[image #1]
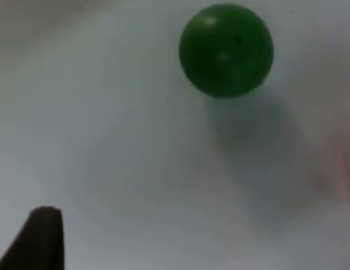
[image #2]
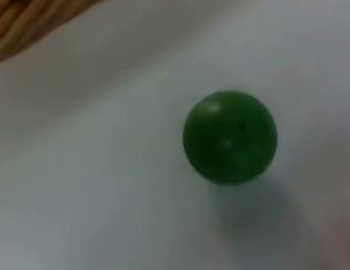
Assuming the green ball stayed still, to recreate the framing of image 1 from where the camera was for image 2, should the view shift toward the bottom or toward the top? Toward the bottom.
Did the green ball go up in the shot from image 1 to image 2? No.
